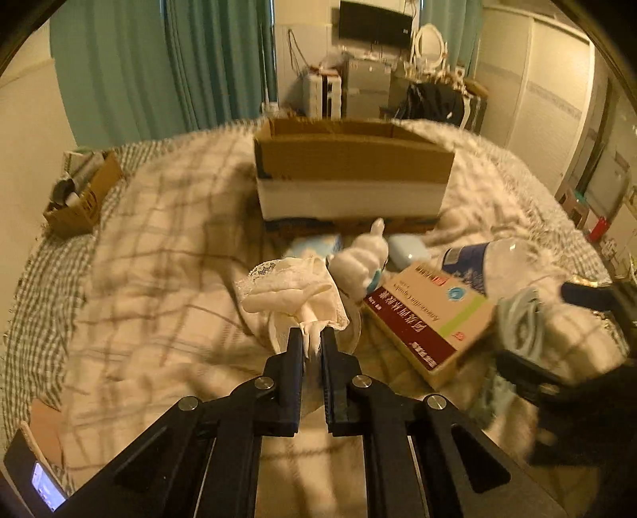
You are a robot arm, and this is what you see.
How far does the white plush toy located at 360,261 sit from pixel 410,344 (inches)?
3.3 in.
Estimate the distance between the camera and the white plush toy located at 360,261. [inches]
8.2 in.
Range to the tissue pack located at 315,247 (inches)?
9.9 in.
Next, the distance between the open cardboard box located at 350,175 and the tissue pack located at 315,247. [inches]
3.2 in.
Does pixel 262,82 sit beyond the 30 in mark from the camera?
Yes.
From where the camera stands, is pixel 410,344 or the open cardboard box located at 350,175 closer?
Pixel 410,344.
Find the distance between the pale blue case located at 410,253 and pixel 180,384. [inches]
9.8 in.
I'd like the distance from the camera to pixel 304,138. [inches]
7.9 in.
